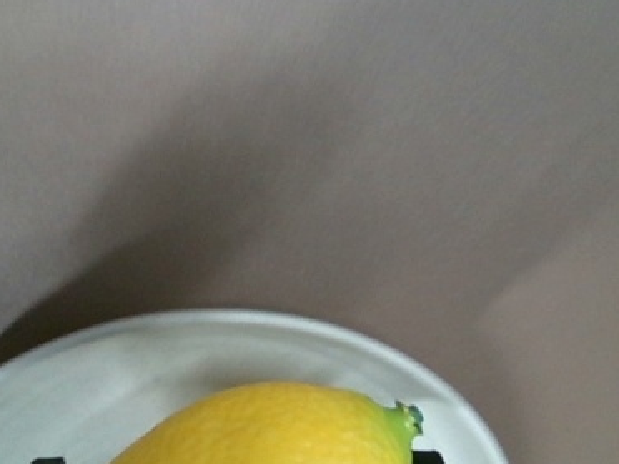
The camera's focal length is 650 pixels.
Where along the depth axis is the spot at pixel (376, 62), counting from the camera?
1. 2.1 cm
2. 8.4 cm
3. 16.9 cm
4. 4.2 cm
3. 16.9 cm
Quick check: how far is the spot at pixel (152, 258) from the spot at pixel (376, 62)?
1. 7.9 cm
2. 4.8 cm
1. 7.9 cm
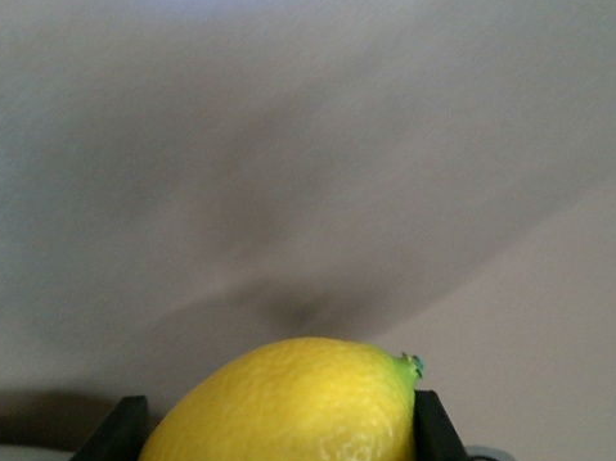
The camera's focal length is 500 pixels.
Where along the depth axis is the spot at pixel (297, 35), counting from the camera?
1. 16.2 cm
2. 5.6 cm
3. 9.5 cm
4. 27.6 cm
1. 16.2 cm
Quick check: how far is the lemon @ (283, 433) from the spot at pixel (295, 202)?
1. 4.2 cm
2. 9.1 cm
2. 9.1 cm
